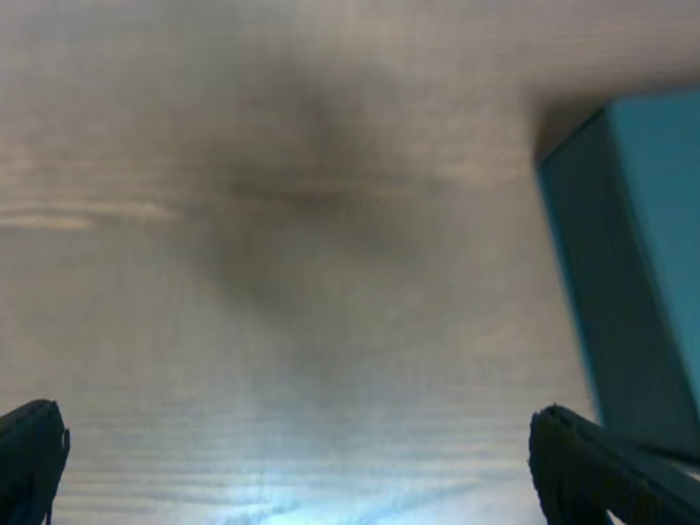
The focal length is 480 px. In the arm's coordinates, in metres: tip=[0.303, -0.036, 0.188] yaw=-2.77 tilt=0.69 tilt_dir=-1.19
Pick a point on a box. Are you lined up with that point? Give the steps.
Box: at (651, 180)
Where the gripper would land if lowered vertically: (301, 393)
Error right in the image ≈ 0.170 m
Error up in the image ≈ 0.104 m
Image right, in the arm's axes = (cos(yaw), sin(yaw)) = (cos(-2.77), sin(-2.77)) = (-0.932, -0.363)
Image up, in the arm's axes = (-sin(yaw), cos(yaw)) = (0.363, -0.932)
Move = error right × image right + error up × image up = 0.170 × (-0.932, -0.363) + 0.104 × (0.363, -0.932) = (-0.121, -0.159) m
Target = tip + move = (0.303, -0.036) + (-0.121, -0.159) = (0.182, -0.195) m
Length of the move = √((-0.121)² + (-0.159)²) = 0.200 m
Lined up (within 0.02 m)? 0.200 ≥ 0.02, so no
